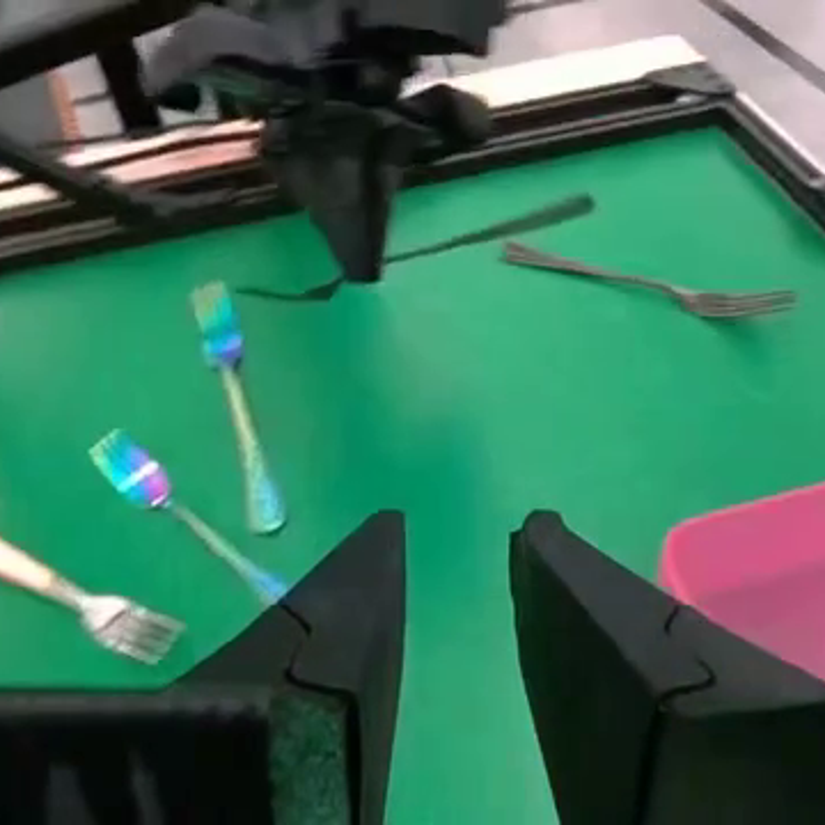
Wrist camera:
What vertical jog, in the end effector's frame, puts the fingertips in line with the pink bin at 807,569? In centimetres, please.
Down 14.7 cm

Determine the vertical component, in the gripper camera image, of the tan-handled fork at 136,631's offset from the gripper's pointing line. In centimetres, please.
Down 18.6 cm

How much more forward travel do the fingers need to be level with the tan-handled fork at 136,631? In centimetres, please.
Roughly 22.8 cm

How big is the sideways gap from the hand to the tan-handled fork at 136,631, and which way? In centimetres, please.
Left 14.3 cm

which way to nudge the arm for the pink bin, left or right
Right

